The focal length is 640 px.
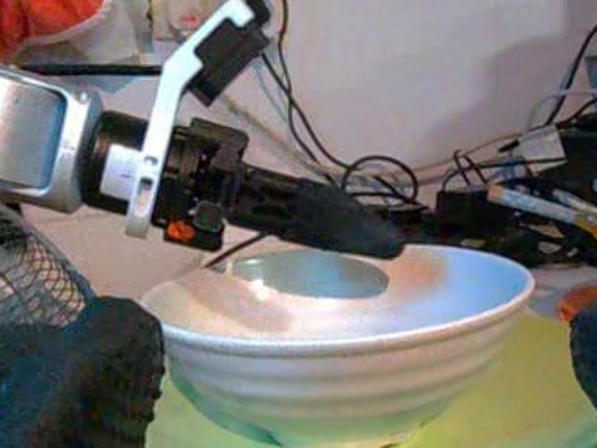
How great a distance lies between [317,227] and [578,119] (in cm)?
53.3

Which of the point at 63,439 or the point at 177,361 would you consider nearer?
the point at 63,439

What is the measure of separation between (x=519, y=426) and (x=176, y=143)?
0.650 feet

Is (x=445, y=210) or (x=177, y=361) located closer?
(x=177, y=361)

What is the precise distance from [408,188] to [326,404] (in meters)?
0.658

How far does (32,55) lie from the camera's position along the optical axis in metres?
0.743

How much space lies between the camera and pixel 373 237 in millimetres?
304

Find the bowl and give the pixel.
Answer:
[340, 328]

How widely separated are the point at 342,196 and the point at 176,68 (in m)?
0.098

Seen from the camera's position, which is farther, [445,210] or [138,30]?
[138,30]

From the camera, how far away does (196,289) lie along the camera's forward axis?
12.62 inches

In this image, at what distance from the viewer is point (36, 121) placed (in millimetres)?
294

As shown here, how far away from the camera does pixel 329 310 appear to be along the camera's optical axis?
34.6 cm

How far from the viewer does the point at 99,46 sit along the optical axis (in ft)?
2.429

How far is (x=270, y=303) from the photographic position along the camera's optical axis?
1.130 ft

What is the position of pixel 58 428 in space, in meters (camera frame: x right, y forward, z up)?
(-0.026, 0.068, -0.022)

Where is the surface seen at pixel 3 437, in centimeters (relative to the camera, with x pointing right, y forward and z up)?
(-3.0, 6.4, -2.2)

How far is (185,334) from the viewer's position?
222mm
